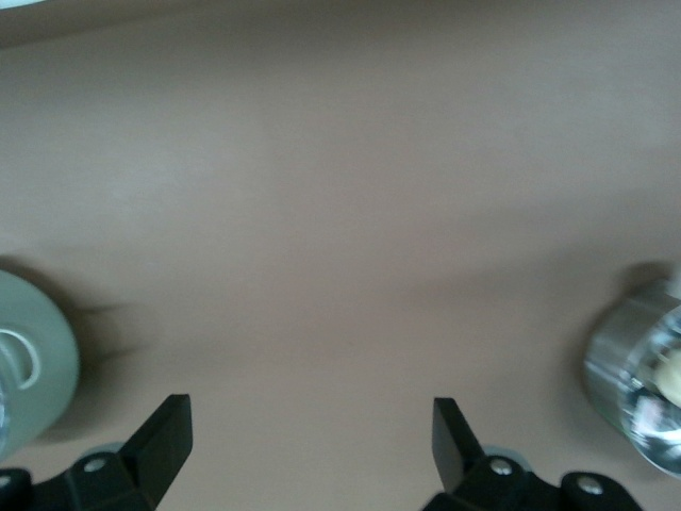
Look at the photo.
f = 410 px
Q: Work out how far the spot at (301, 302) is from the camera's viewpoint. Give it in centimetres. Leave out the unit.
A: 54.3
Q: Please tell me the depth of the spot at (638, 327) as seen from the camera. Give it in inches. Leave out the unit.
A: 19.2
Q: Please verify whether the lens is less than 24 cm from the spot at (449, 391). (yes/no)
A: no
